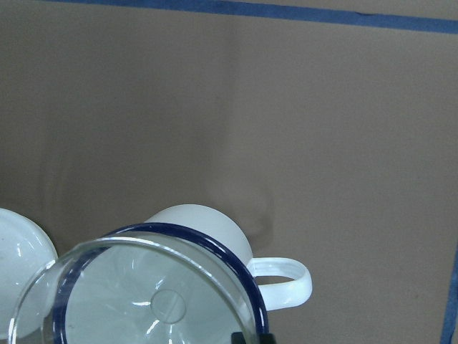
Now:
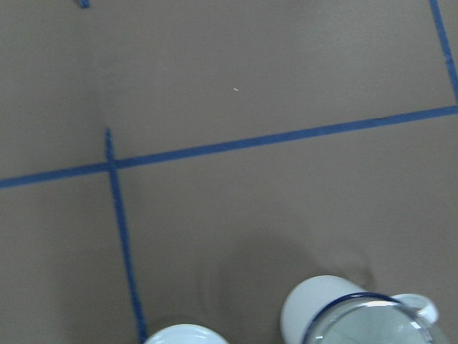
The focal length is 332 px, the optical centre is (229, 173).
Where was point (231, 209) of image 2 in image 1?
[105, 83]
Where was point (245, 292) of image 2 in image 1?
[98, 196]
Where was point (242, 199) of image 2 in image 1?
[124, 73]
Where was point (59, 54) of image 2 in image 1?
out of view
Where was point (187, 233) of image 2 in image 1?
[41, 98]
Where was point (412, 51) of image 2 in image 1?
out of view
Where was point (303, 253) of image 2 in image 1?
[185, 168]
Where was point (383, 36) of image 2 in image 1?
out of view
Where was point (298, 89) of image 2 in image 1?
out of view
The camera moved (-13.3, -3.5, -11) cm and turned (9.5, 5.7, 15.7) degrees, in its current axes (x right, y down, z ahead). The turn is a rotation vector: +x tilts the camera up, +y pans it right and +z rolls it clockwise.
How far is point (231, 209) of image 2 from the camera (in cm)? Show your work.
In image 1: (105, 83)
Lens distortion: small
With the camera's turn undone = (105, 83) rotated by (-9.5, -5.7, -15.7) degrees = (56, 179)
Disparity in x = 56 − 231 = -175 px
Pixels from centre = 56 − 229 = -173 px
Depth = (focal length × move right − pixels from centre × move ahead) / disparity = (332 × (-13.3) − (-173) × (-11)) / (-175) = (-4415.6 − 1903) / (-175) = -6318.6 / (-175) = 36.1 cm
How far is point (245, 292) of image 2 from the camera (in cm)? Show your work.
In image 1: (98, 196)
Lens distortion: small
With the camera's turn undone = (98, 196) rotated by (-9.5, -5.7, -15.7) degrees = (73, 297)
Disparity in x = 73 − 245 = -172 px
Pixels from centre = 73 − 229 = -156 px
Depth = (focal length × move right − pixels from centre × move ahead) / disparity = (332 × (-13.3) − (-156) × (-11)) / (-172) = (-4415.6 − 1716) / (-172) = -6131.6 / (-172) = 35.6 cm
